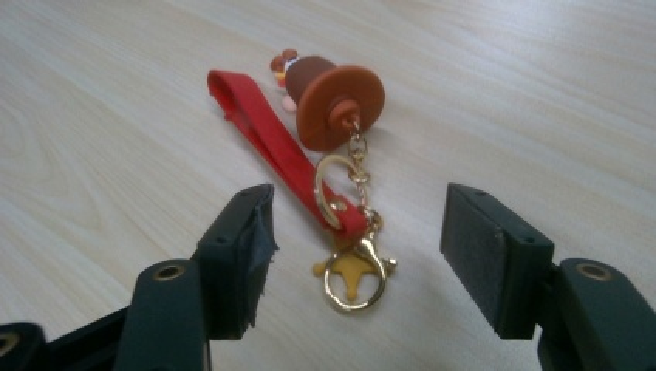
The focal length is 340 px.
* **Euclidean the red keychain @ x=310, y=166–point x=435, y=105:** 67 mm
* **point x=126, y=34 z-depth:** 215 mm
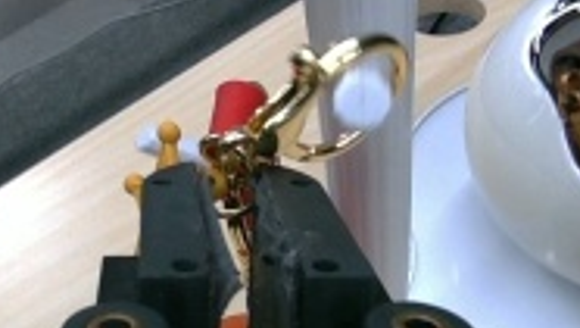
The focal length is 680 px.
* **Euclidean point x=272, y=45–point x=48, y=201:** 180 mm
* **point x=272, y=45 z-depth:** 457 mm
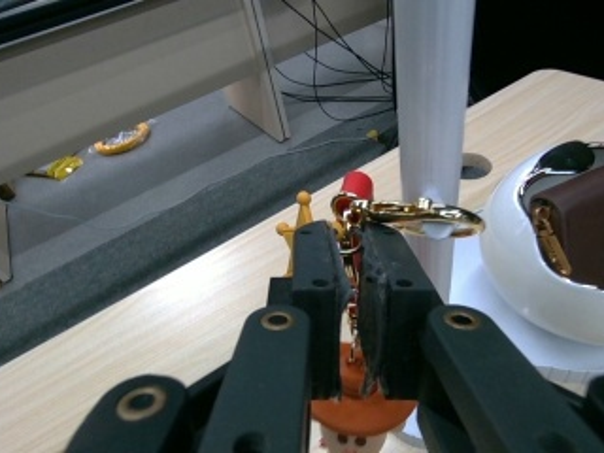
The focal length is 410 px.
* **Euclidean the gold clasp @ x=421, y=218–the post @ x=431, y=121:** 28 mm
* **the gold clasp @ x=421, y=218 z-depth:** 115 mm
